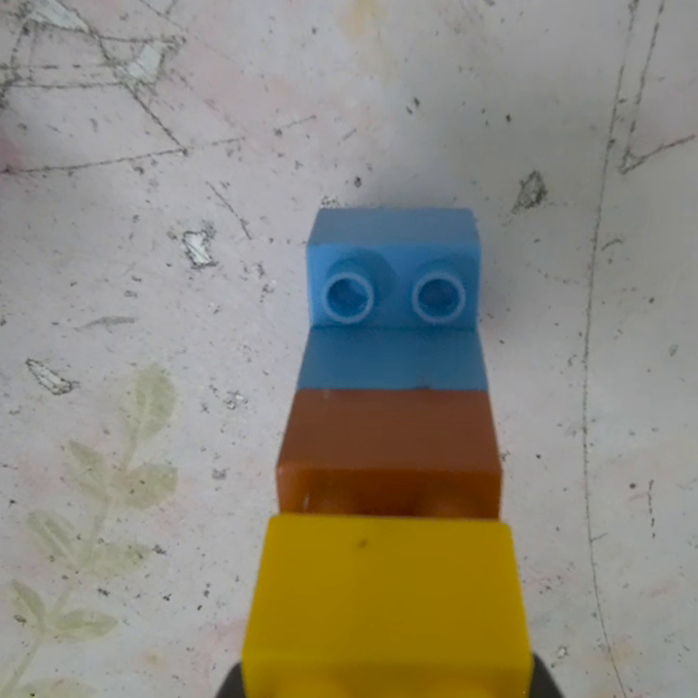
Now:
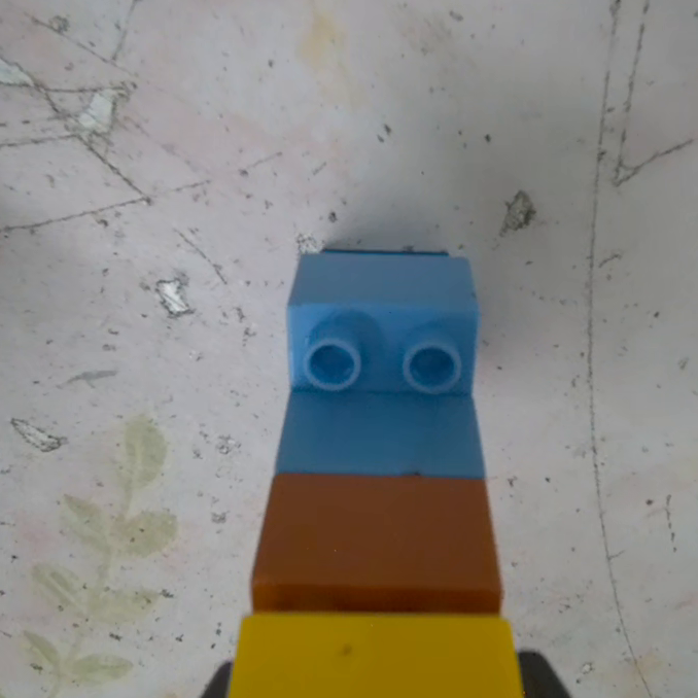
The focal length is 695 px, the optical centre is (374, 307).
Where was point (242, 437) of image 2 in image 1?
[250, 393]
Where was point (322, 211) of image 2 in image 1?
[348, 176]
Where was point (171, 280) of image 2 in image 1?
[198, 231]
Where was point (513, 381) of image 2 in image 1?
[513, 355]
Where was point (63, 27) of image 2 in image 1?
out of view
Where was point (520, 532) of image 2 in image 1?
[508, 508]
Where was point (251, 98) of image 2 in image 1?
[292, 61]
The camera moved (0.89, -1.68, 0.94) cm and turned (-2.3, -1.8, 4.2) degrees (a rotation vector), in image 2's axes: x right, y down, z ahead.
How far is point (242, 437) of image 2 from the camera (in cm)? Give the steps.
Same point in image 1: (250, 393)
Lens distortion: small, but non-square pixels can throw off triangulation
Depth ≈ 19.7 cm
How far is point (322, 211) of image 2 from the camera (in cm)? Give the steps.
Same point in image 1: (348, 176)
Lens distortion: small, but non-square pixels can throw off triangulation
Depth ≈ 16.7 cm
